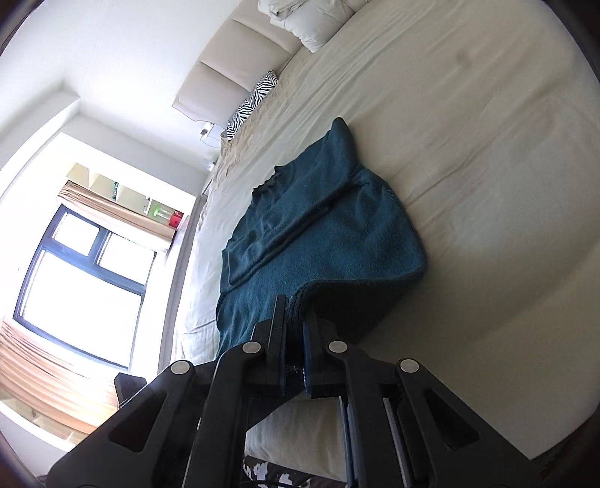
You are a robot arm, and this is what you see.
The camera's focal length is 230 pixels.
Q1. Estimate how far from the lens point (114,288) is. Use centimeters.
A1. 207 centimeters

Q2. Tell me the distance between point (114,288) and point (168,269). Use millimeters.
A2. 906 millimeters

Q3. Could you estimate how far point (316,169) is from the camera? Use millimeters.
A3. 447 millimeters

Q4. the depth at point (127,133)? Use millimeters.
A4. 1937 millimeters

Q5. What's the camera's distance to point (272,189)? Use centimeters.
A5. 61 centimeters

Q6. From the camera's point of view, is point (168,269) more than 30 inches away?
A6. Yes

